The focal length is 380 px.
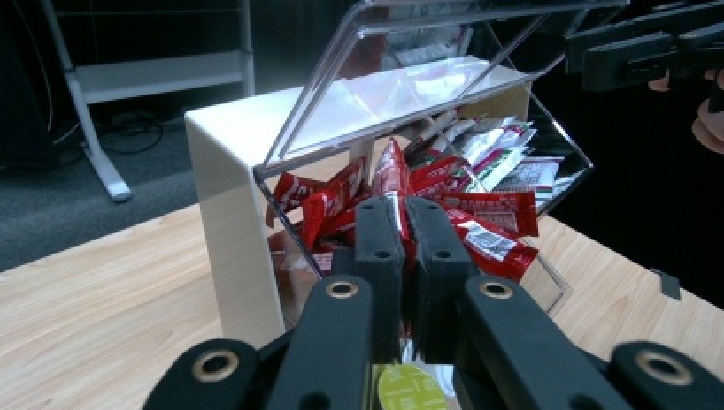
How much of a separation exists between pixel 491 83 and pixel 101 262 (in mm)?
437

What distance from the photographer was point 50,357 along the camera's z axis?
0.332 m

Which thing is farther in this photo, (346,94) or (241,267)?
(241,267)

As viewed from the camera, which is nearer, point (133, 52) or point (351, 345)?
point (351, 345)

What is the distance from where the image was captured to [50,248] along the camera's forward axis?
1.214 metres

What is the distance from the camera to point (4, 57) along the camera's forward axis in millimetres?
1129

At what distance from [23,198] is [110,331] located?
1433mm

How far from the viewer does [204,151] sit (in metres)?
0.191

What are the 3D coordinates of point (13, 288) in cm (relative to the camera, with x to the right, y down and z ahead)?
(-35.3, 8.5, 38.0)

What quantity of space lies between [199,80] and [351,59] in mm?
1903

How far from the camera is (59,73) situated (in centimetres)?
154.3

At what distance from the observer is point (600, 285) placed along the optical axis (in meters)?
0.490

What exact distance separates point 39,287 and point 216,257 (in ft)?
0.935

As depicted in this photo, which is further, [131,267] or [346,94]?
[131,267]

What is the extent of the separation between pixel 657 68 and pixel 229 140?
22.7cm

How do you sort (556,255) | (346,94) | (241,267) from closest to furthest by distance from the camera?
(346,94) < (241,267) < (556,255)

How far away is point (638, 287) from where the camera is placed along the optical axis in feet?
1.631

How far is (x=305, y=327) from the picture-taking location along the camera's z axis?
0.060 m

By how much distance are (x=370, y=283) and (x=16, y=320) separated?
43.8cm

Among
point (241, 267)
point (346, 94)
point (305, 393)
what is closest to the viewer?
point (305, 393)

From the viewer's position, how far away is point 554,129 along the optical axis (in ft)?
1.048

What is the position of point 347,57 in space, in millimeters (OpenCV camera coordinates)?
(-4, -43, 112)

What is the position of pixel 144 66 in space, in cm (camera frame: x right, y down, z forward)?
(-92.1, -58.8, 159.8)
